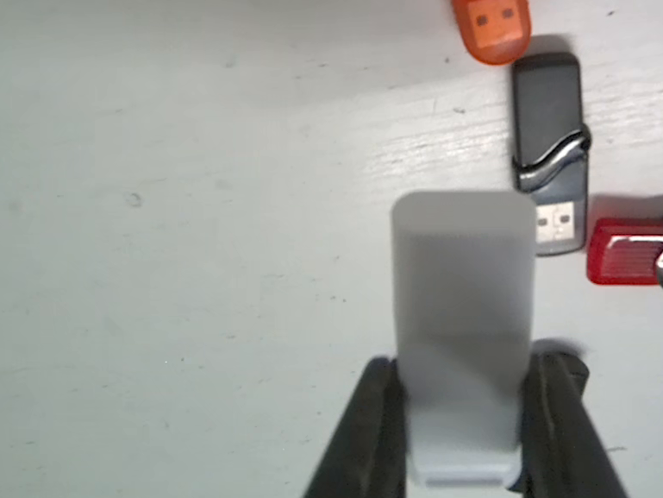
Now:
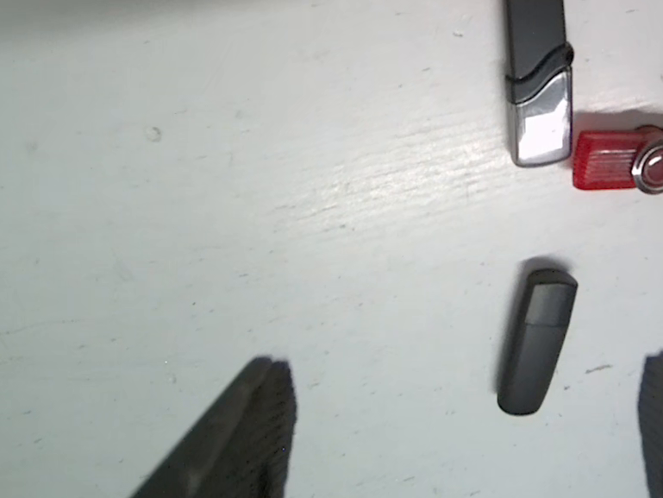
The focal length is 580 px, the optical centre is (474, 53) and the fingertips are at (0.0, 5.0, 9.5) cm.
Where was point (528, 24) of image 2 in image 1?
[537, 110]
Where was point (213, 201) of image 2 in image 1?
[197, 266]
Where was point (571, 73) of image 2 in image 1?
[587, 160]
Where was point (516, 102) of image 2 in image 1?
[522, 189]
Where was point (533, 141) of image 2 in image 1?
[541, 230]
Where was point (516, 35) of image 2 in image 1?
[523, 120]
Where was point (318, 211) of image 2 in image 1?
[307, 281]
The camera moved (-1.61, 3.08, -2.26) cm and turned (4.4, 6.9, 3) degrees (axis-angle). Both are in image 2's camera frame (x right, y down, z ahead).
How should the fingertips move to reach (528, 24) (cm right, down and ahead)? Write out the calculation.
Match in image 1: (537, 110)
Lens distortion: small
Corrected for the turn = (537, 110) rotated by (-4.4, -6.9, -3) degrees = (471, 153)
Disparity in y = 153 - 24 = 129 px
Pixels from centre = 153 - 53 = 100 px
Depth = (focal length × move down - pixels from centre × move ahead) / disparity = (580 × 3.08 - 100 × (-2.26)) / 129 = (1786.4 - (-226)) / 129 = 2012.4 / 129 = 15.6 cm
Right of the camera = (x - centre x) × depth / focal length = (528 - 474) × 15.6 / 580 = 1.5 cm
Down from the camera = (y - centre y) × depth / focal length = (24 - 53) × 15.6 / 580 = -0.8 cm
Offset = (right, down, depth) - fingertips = (1.5, -0.8, 15.6) - (0.0, 5.0, 9.5) = (1.5, -5.8, 6.1) cm
Between the fingers? no
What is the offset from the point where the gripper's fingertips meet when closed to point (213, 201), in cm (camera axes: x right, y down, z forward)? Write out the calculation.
Match in image 1: (197, 266)
Lens distortion: small
Corrected for the turn = (197, 266) rotated by (-4.4, -6.9, -3) degrees = (108, 353)
Disparity in y = 353 - 201 = 152 px
Pixels from centre = 353 - 53 = 300 px
Depth = (focal length × move down - pixels from centre × move ahead) / disparity = (580 × 3.08 - 300 × (-2.26)) / 152 = (1786.4 - (-678)) / 152 = 2464.4 / 152 = 16.2 cm
Right of the camera ≈ -7.3 cm
Down from the camera ≈ 3.9 cm
Offset = (right, down, depth) - fingertips = (-7.3, 3.9, 16.2) - (0.0, 5.0, 9.5) = (-7.3, -1.1, 6.7) cm
Between the fingers? no
